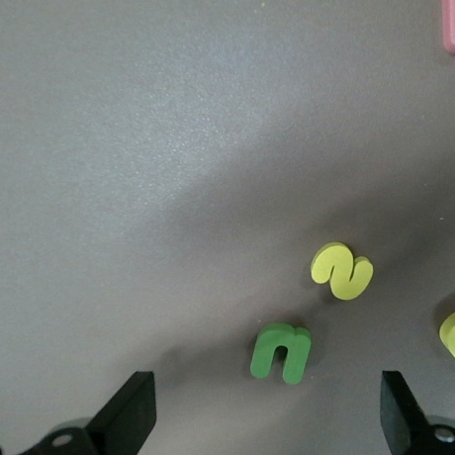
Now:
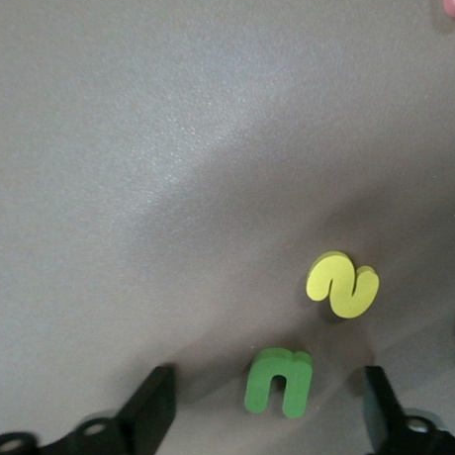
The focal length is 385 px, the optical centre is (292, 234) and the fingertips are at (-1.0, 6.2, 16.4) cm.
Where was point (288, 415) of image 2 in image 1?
[287, 381]
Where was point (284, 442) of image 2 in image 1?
[282, 406]
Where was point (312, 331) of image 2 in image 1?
[312, 309]
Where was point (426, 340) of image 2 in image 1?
[409, 324]
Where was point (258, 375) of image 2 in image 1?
[263, 345]
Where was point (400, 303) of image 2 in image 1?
[389, 290]
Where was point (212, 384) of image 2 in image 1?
[221, 353]
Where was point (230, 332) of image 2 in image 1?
[240, 309]
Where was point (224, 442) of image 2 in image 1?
[229, 404]
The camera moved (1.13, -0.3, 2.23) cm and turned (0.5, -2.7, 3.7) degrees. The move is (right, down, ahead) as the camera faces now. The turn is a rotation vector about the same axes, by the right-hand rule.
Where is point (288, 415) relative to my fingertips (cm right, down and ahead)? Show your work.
Same point in image 1: (287, 381)
Lens distortion: small
Corrected for the turn = (287, 381) rotated by (-0.5, 2.7, -3.7) degrees = (315, 384)
Shift in y = 384 - 415 = -31 px
Pixels from centre = 384 - 234 = 150 px
Depth = (focal length × move down - pixels from centre × move ahead) / shift = (385 × (-0.3) - 150 × 2.23) / (-31) = (-115.5 - 334.5) / (-31) = -450 / (-31) = 14.5 cm
Right of the camera = (x - centre x) × depth / focal length = (288 - 292) × 14.5 / 385 = -0.2 cm
Down from the camera = (y - centre y) × depth / focal length = (415 - 234) × 14.5 / 385 = 6.8 cm
From the fingertips = (right, down, depth) - fingertips = (-0.2, 6.8, 14.5) - (-1.0, 6.2, 16.4) = (0.8, 0.6, -1.9) cm
If I closed now, would that point be between the fingertips? yes
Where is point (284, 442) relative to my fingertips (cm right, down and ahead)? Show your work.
Same point in image 1: (282, 406)
Lens distortion: small
Corrected for the turn = (282, 406) rotated by (-0.5, 2.7, -3.7) degrees = (311, 410)
Shift in y = 410 - 442 = -32 px
Pixels from centre = 410 - 234 = 176 px
Depth = (focal length × move down - pixels from centre × move ahead) / shift = (385 × (-0.3) - 176 × 2.23) / (-32) = (-115.5 - 392.48) / (-32) = -507.98 / (-32) = 15.9 cm
Right of the camera = (x - centre x) × depth / focal length = (284 - 292) × 15.9 / 385 = -0.3 cm
Down from the camera = (y - centre y) × depth / focal length = (442 - 234) × 15.9 / 385 = 8.6 cm
From the fingertips = (right, down, depth) - fingertips = (-0.3, 8.6, 15.9) - (-1.0, 6.2, 16.4) = (0.7, 2.4, -0.5) cm
If I closed now, would that point be between the fingertips? no
